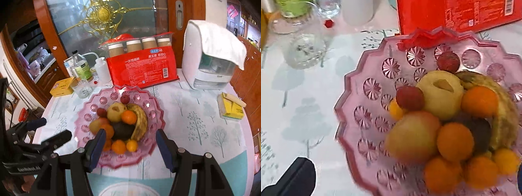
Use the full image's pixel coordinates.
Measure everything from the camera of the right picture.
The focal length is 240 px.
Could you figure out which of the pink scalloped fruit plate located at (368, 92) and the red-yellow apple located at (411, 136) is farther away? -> The pink scalloped fruit plate.
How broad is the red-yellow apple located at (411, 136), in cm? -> 5.3 centimeters.
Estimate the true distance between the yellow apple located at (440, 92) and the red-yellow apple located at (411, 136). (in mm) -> 75 millimeters.
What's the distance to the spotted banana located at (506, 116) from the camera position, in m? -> 0.298 meters.
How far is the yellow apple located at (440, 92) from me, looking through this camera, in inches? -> 11.8 inches.
